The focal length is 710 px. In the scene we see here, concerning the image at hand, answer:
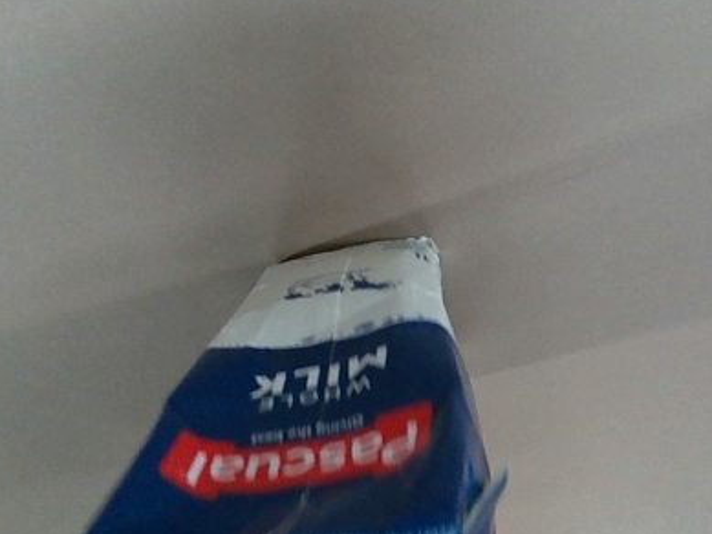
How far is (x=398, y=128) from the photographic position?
0.277 m

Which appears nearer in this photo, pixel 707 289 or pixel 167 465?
pixel 167 465

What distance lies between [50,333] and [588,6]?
266 millimetres

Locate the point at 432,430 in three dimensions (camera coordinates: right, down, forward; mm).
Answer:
(15, 32, 137)

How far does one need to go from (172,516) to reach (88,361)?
0.233 meters

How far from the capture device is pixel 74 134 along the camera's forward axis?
290mm

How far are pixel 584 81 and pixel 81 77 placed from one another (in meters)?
0.190

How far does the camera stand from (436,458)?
0.127m

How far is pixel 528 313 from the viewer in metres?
0.306

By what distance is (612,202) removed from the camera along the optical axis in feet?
0.924

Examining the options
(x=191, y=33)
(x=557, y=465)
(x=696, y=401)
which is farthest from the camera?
(x=557, y=465)

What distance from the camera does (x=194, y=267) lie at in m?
0.310

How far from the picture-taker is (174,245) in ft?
1.007

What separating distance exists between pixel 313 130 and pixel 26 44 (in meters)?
0.111

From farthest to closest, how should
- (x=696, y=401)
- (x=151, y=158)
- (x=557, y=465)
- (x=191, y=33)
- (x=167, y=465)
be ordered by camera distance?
(x=557, y=465), (x=696, y=401), (x=151, y=158), (x=191, y=33), (x=167, y=465)

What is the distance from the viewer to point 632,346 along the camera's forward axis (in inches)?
12.16

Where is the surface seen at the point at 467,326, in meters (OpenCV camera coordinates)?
(0.050, 0.027, 0.311)

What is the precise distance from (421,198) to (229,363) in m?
0.130

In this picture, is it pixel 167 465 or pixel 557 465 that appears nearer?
pixel 167 465

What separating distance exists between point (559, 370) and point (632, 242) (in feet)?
0.223

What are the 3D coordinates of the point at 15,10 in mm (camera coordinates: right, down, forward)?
(-124, -93, 271)

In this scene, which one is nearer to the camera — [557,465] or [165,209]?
[165,209]

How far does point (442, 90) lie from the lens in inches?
10.61
